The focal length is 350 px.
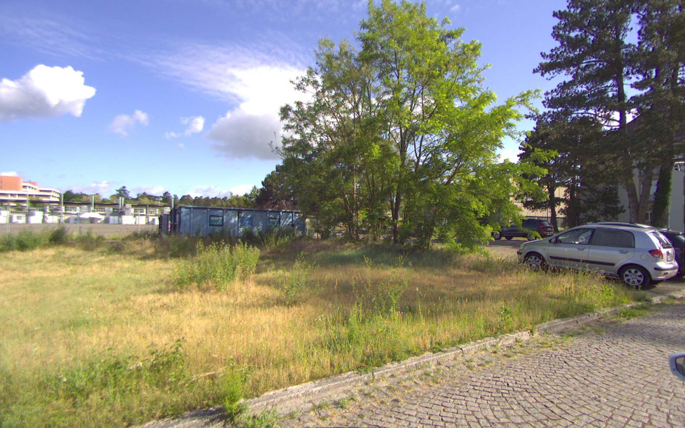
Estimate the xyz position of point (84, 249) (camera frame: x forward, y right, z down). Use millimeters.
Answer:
(12058, -8961, 1091)

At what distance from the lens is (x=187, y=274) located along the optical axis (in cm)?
729

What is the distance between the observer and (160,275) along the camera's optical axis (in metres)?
8.30

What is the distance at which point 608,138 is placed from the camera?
2334cm

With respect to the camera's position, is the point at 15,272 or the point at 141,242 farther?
the point at 141,242

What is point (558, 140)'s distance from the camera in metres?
23.8

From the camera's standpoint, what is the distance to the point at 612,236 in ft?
30.3

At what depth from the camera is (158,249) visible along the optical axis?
1274 centimetres

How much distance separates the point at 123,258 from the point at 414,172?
31.6 ft

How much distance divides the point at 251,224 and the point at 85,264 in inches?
349

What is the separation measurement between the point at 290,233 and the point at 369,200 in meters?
4.47

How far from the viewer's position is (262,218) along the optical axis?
60.2ft

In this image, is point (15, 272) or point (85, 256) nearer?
point (15, 272)

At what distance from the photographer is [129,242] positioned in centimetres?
1319

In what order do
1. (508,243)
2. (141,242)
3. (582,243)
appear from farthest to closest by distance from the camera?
(508,243)
(141,242)
(582,243)

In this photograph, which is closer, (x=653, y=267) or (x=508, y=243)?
(x=653, y=267)

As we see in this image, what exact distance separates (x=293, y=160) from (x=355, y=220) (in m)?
5.00

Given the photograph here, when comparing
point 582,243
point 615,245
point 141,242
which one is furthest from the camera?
point 141,242

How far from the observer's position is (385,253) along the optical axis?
11724 millimetres

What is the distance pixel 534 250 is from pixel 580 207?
43643mm

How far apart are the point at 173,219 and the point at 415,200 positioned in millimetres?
11603

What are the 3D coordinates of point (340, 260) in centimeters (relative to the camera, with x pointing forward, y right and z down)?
(1051, -14, 127)

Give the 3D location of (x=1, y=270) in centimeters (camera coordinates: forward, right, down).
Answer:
(873, -855, 129)
